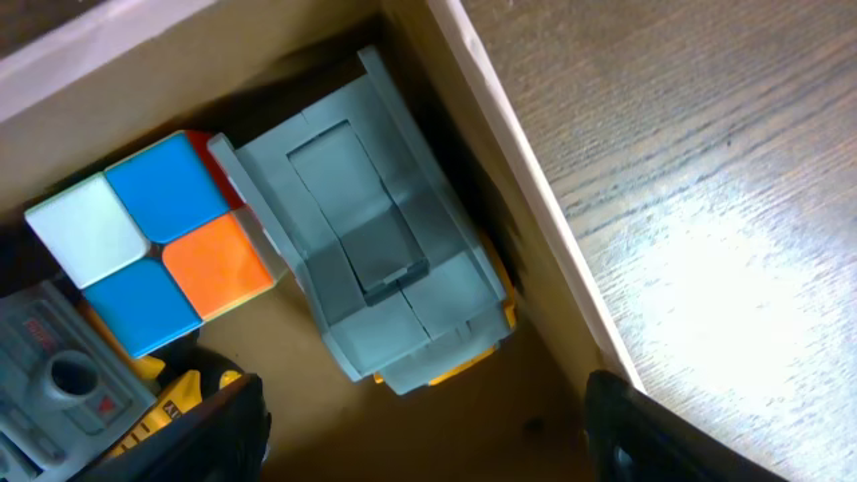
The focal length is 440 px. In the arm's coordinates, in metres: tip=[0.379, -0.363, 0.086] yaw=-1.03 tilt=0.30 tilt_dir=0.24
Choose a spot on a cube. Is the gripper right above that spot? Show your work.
Cube: pixel (82, 222)
Where the gripper would land: (420, 359)
Offset right in the picture ~ -0.087 m
Offset up in the picture ~ 0.035 m
Picture right, in the arm's axes = (cos(yaw), sin(yaw)) = (cos(-1.03), sin(-1.03)) = (0.515, -0.857)
Picture up, in the arm's axes = (-sin(yaw), cos(yaw)) = (0.857, 0.515)
Move = offset right * picture right + offset up * picture up = -0.087 * (0.515, -0.857) + 0.035 * (0.857, 0.515) = (-0.015, 0.093) m
New position = tip + move = (0.379, -0.363) + (-0.015, 0.093) = (0.364, -0.270) m
Distance to move = sqrt((-0.015)**2 + 0.093**2) = 0.094 m
Lined up (within 0.02 m)? 0.094 >= 0.02, so no
